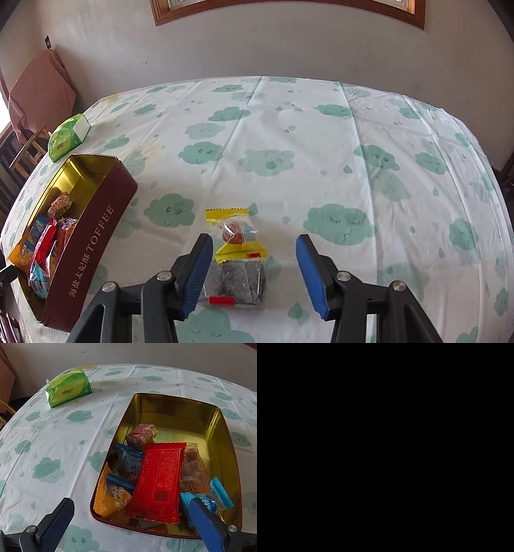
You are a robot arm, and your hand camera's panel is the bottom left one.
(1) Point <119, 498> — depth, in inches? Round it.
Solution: 6 inches
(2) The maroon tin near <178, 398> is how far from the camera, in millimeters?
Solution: 248 millimeters
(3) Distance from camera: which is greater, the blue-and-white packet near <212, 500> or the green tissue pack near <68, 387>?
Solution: the green tissue pack
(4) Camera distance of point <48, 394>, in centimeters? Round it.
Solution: 34 centimeters
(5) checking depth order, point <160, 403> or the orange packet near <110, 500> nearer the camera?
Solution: the orange packet near <110, 500>
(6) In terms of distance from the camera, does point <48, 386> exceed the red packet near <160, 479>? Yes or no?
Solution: yes
